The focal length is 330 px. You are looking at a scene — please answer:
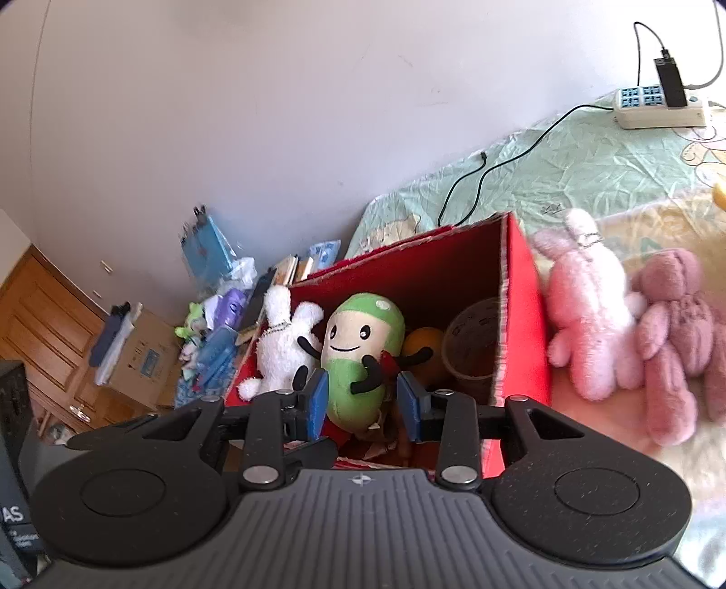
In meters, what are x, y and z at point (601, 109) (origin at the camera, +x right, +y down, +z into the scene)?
(0.404, -0.313, 0.397)

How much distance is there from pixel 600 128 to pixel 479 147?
9.91 inches

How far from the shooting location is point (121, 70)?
1.843 ft

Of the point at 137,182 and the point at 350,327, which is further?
the point at 137,182

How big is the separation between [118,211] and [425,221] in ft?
3.867

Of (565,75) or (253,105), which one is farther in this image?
(253,105)

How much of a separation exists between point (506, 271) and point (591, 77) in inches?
20.64

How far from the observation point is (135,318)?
1104mm

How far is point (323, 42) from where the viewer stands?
0.490 meters

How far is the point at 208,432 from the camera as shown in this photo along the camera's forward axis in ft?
0.226

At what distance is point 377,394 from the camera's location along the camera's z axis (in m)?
0.276

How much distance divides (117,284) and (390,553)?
2081 millimetres

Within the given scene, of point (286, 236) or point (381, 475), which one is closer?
point (381, 475)

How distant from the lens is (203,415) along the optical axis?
0.252 ft

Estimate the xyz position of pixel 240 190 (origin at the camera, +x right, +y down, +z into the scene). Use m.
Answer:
(-0.326, -0.277, 0.828)

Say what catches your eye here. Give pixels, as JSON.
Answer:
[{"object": "wooden door", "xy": [41, 326]}]

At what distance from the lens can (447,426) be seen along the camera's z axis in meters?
0.076

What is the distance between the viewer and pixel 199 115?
2.169 ft
